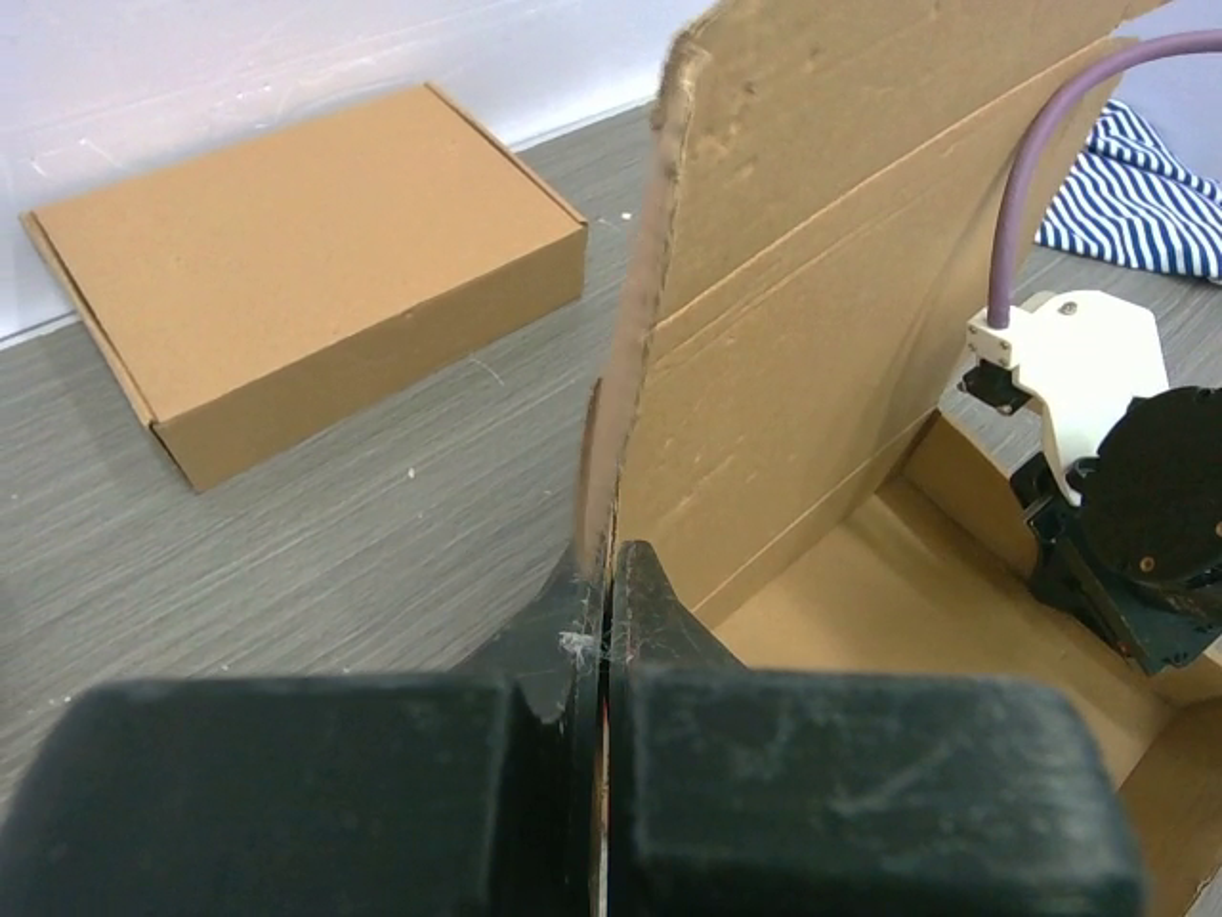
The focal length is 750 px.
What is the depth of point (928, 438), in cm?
40.4
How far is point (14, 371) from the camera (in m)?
0.425
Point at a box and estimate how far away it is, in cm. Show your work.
Position in the image: (264, 285)
Edge pixels: (105, 357), (506, 151)
Span in pixels = √((506 − 105)² + (357 − 151)²) = 451 px
Real span ≈ 26.0 cm
Distance = focal length × real span / span in pixels = 750 × 26.0 / 451 = 43.2 cm
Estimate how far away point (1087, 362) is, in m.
0.279
